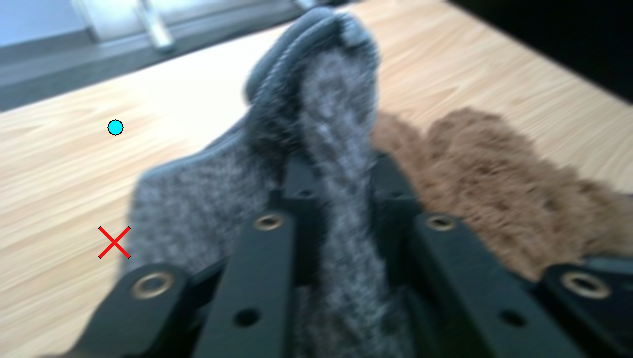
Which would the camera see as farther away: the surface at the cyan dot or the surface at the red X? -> the surface at the cyan dot
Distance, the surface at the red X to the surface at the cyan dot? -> approximately 13.0 cm
